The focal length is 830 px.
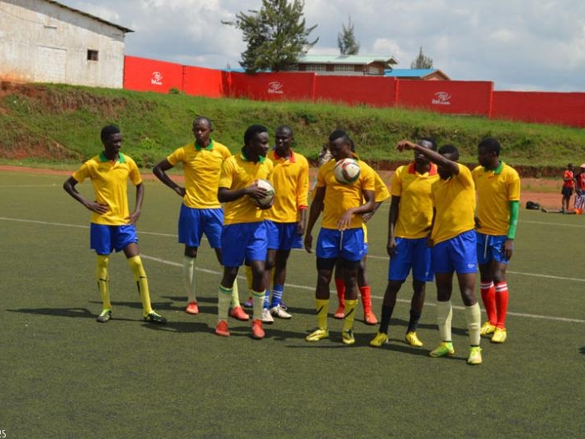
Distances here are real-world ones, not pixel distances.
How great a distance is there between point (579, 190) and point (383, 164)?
16.5 metres

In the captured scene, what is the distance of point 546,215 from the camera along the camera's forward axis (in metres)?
27.0

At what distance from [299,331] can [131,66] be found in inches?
1962

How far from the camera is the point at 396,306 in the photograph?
10623 millimetres

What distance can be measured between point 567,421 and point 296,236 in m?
4.13

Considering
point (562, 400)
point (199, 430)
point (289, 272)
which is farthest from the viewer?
point (289, 272)

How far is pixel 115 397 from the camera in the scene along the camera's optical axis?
20.5ft

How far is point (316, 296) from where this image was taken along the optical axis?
28.2ft

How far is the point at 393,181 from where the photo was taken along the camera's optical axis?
8.67 meters

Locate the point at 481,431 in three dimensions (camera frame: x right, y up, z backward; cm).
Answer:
(133, -149, -587)

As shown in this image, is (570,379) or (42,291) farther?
(42,291)

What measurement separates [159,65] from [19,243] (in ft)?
147

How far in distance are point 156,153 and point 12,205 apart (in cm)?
2412

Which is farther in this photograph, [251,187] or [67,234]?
[67,234]

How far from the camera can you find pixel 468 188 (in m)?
7.84

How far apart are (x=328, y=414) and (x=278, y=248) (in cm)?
356

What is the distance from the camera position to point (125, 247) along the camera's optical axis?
357 inches

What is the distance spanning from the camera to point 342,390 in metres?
6.73

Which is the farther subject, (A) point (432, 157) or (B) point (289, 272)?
(B) point (289, 272)

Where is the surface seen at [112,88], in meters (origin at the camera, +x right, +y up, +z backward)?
(-11.62, 8.47, -53.39)

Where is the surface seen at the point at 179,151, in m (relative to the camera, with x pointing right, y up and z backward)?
(-1.34, 0.81, -9.78)

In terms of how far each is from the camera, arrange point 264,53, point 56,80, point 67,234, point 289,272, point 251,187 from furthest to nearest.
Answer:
point 264,53 → point 56,80 → point 67,234 → point 289,272 → point 251,187

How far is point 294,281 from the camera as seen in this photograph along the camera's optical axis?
39.8 feet
